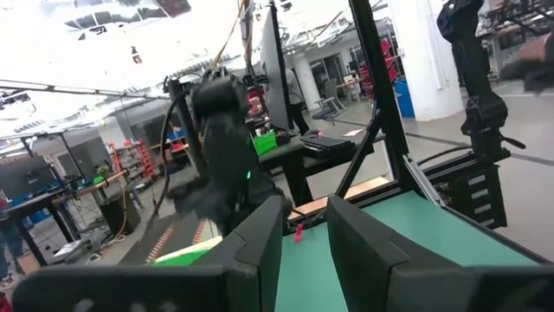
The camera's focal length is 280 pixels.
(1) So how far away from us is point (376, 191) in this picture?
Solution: 0.752 metres.
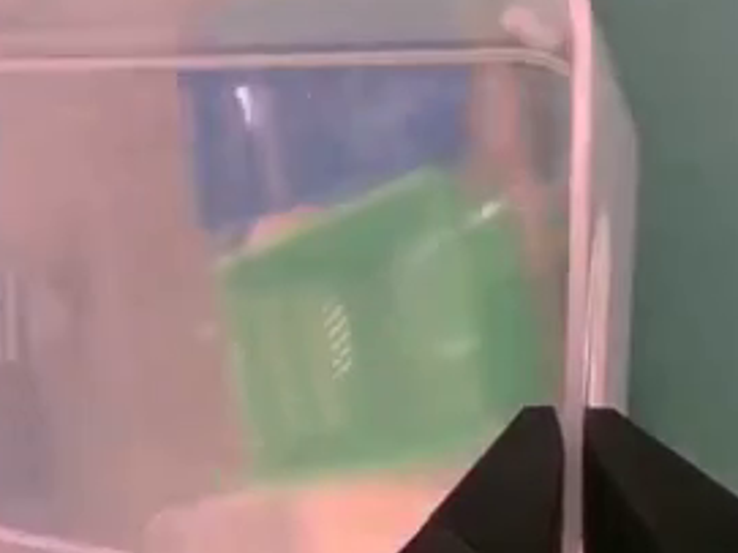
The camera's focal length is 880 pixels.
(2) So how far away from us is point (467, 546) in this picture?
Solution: 0.068 metres.
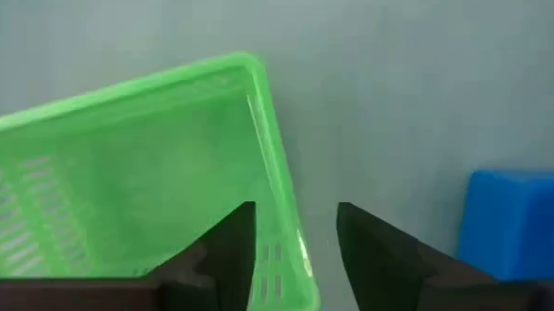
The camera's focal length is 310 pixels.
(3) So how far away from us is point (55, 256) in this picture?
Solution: 0.170 metres.
